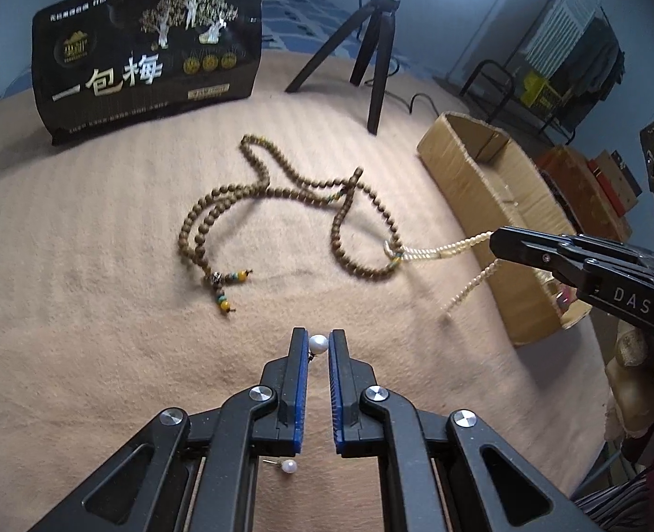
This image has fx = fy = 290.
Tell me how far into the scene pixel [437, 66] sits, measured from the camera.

~161.2 centimeters

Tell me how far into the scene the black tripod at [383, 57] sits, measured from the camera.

~26.7 centimeters

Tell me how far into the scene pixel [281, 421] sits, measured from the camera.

~7.2 centimeters

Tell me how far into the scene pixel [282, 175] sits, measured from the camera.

~24.0 centimeters

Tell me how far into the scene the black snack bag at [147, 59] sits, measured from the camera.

~17.6 centimeters

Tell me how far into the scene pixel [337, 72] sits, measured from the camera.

~39.4 centimeters

